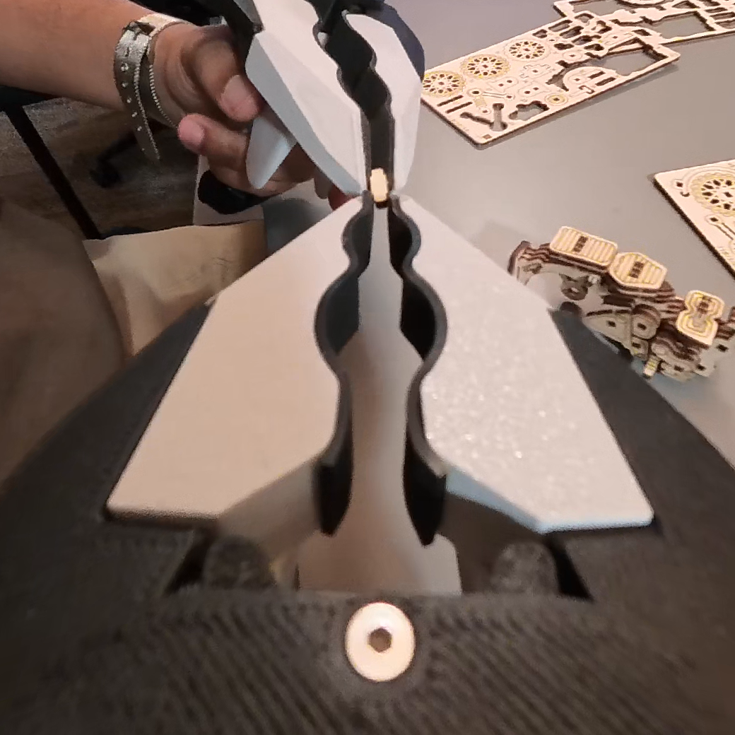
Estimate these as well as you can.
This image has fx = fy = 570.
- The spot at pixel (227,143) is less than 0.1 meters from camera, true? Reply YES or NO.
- NO
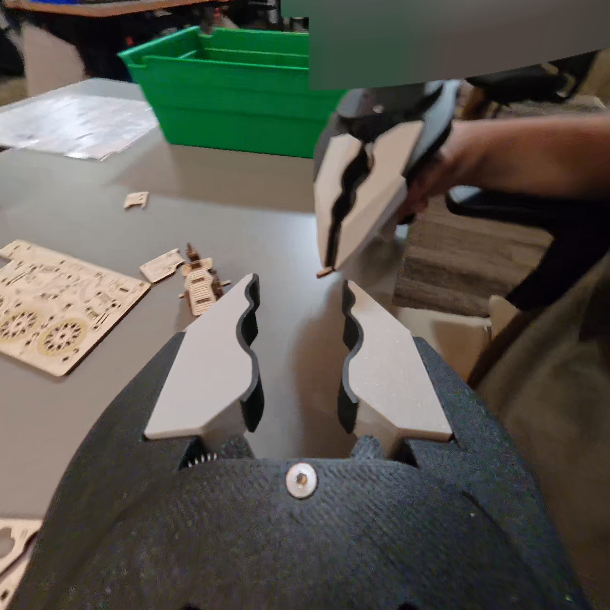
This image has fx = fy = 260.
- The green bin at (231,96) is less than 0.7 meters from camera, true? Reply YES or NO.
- YES
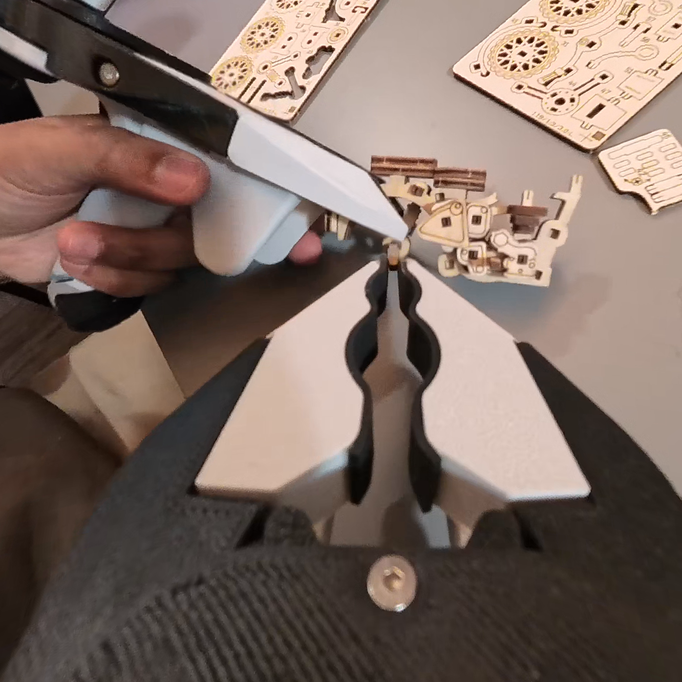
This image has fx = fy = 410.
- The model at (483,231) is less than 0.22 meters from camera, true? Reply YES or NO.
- YES
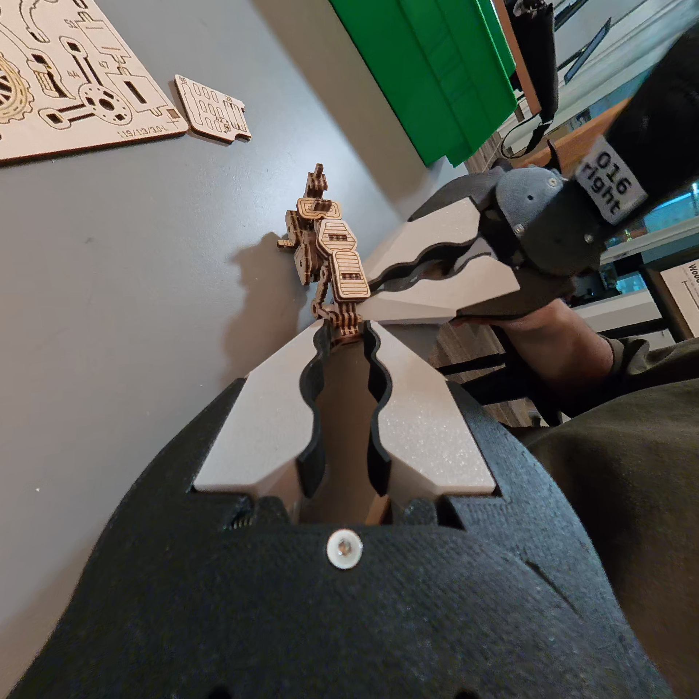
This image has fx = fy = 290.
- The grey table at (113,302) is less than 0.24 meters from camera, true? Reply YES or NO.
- YES
